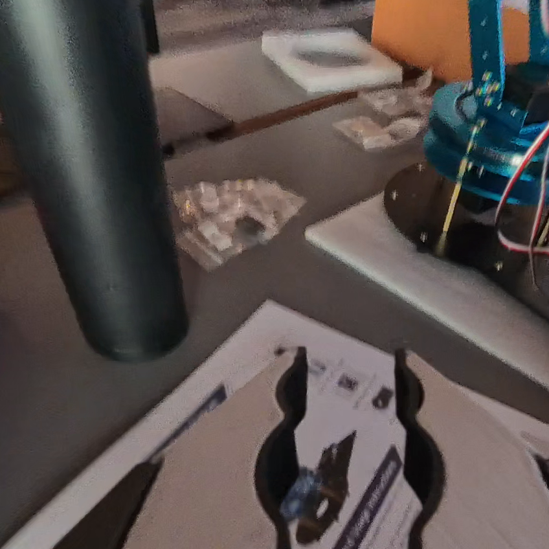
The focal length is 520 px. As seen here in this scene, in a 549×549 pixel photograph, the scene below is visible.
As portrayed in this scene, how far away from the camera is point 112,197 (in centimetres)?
23.7

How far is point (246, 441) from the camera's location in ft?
0.314

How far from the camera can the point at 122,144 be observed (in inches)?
9.00

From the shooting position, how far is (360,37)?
30.00 inches

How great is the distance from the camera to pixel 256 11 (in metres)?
3.388

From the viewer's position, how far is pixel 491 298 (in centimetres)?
33.6

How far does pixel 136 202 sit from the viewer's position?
0.798 feet
